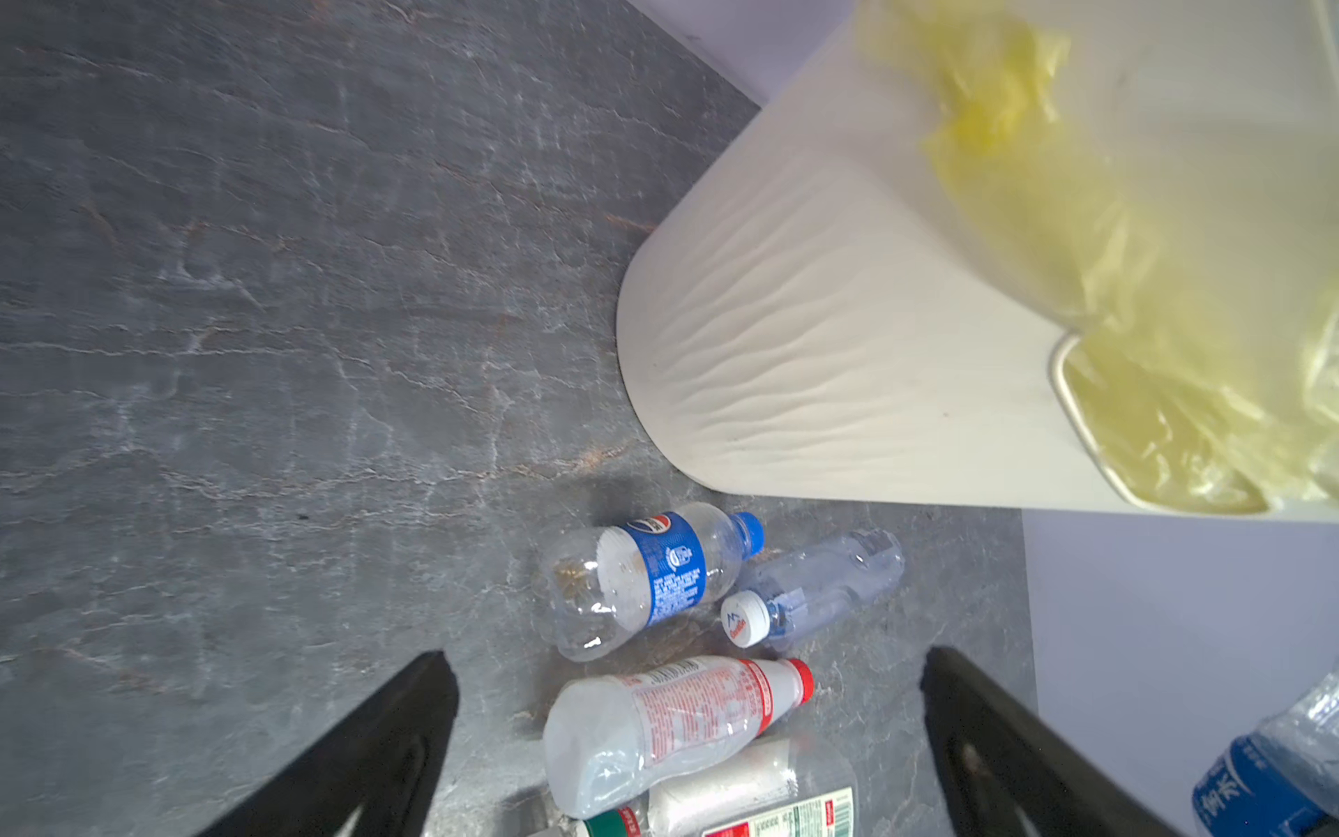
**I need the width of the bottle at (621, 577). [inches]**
2.1 inches

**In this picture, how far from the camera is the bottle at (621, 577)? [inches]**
9.6 inches

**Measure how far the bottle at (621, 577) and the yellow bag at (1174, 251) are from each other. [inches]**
9.0 inches

